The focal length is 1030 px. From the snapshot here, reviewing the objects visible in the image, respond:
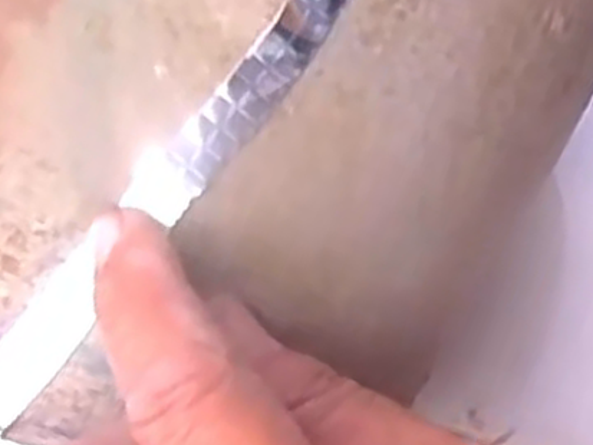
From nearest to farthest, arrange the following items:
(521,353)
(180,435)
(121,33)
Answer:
(180,435) → (121,33) → (521,353)

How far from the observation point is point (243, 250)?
0.695 feet

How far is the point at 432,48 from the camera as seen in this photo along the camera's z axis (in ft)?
0.720

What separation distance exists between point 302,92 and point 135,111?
0.034 metres

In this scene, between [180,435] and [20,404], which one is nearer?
[180,435]

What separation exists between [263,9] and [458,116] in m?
0.053

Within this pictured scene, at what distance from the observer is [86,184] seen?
0.672 feet

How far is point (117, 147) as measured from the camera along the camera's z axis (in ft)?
0.669

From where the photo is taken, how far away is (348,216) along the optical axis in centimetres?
21.8

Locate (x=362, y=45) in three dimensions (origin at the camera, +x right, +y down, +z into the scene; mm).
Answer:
(14, -37, 213)

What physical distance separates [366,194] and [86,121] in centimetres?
6.0

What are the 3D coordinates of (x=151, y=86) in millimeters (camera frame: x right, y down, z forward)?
(-28, -27, 203)

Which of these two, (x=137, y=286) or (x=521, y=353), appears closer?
(x=137, y=286)

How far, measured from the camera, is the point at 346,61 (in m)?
0.212

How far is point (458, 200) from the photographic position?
0.236 metres

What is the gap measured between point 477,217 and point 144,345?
3.90 inches

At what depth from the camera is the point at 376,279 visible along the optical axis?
227mm

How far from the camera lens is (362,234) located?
221 mm

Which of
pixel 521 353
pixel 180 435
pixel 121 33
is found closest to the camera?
pixel 180 435

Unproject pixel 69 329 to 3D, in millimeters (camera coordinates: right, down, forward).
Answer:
(-45, 21, 205)
